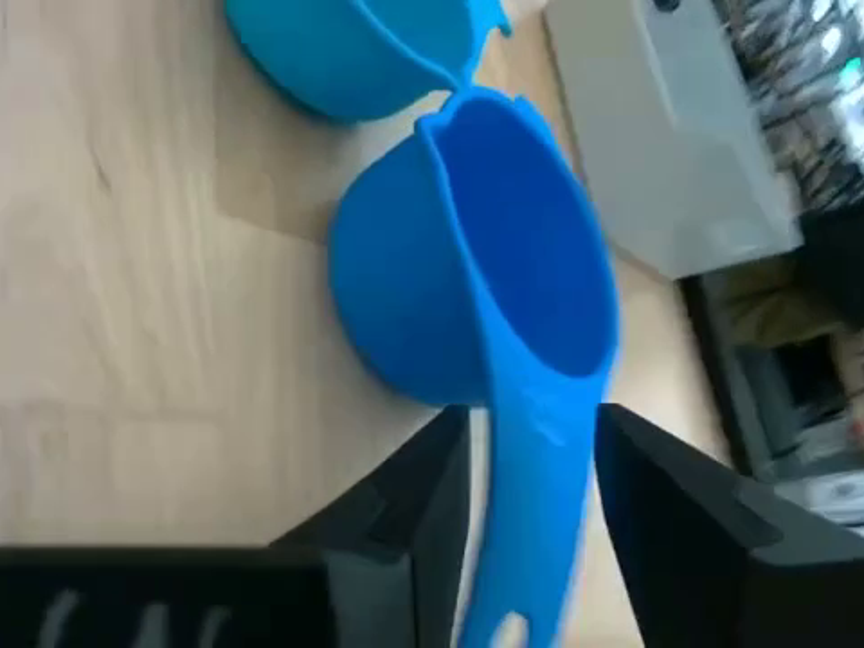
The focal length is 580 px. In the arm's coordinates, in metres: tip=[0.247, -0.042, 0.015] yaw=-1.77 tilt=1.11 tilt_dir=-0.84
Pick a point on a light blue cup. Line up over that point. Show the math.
Light blue cup: at (346, 44)
Spot straight below the gripper: (398, 454)
Gap right in the image: about -0.042 m
Gap up in the image: about 0.075 m
Image right, in the arm's axes = (cos(yaw), sin(yaw)) = (cos(-1.77), sin(-1.77)) = (-0.198, -0.980)
Image up, in the arm's axes = (-sin(yaw), cos(yaw)) = (0.980, -0.198)
Move = gap right * image right + gap up * image up = -0.042 * (-0.198, -0.980) + 0.075 * (0.980, -0.198) = (0.082, 0.026) m
New position = tip + move = (0.247, -0.042) + (0.082, 0.026) = (0.329, -0.016) m
Distance to move = sqrt(0.082^2 + 0.026^2) = 0.086 m
Already lined up (within 0.02 m)? 0.086 >= 0.02, so no
